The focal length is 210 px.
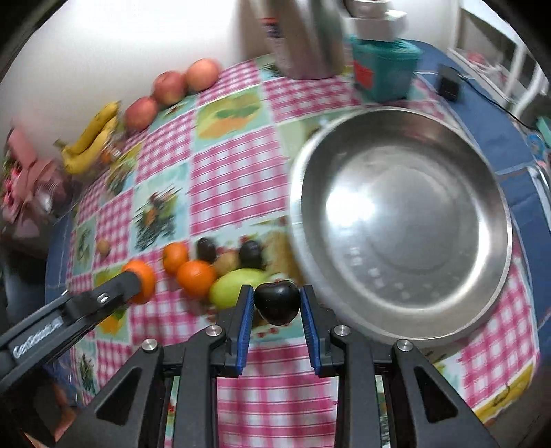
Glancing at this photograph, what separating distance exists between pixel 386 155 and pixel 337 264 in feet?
0.436

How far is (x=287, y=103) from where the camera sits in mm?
252

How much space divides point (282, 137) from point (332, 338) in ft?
0.747

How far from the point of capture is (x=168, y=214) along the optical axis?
249mm

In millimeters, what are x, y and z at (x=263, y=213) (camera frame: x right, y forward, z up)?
(-11, 213, 24)

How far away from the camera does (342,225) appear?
7.39 inches

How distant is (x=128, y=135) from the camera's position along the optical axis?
367 mm

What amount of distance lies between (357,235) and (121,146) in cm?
49.0

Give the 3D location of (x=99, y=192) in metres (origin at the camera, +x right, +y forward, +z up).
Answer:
(-0.376, 0.331, 0.096)

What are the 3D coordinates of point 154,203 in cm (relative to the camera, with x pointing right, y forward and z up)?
(-17.2, 26.5, 4.8)

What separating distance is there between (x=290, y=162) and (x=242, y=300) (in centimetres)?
16.9

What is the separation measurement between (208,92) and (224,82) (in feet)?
0.116

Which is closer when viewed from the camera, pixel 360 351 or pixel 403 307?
pixel 360 351

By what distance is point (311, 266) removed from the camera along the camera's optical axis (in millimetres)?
153

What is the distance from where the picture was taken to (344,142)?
0.638ft

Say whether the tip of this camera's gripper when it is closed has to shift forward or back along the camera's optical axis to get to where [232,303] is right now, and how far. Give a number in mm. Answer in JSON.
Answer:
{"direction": "forward", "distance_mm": 32}

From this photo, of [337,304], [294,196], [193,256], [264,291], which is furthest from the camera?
[193,256]

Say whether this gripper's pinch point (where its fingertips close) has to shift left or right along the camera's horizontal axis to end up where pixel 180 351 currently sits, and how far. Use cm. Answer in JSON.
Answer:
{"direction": "left", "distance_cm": 3.7}

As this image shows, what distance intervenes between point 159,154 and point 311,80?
0.892ft

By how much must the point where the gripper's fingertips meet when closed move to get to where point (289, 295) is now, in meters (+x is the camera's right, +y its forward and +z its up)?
(0.007, -0.014, 0.004)

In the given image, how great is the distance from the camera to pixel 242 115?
0.266 metres

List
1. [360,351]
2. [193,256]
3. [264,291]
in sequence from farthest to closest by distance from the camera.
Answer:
[193,256] → [264,291] → [360,351]

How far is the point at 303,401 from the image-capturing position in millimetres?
141

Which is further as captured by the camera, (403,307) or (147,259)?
(147,259)

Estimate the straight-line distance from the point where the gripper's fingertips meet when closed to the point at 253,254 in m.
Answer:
0.061

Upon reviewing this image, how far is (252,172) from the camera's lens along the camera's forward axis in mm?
231

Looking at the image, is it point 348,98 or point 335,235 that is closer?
point 335,235
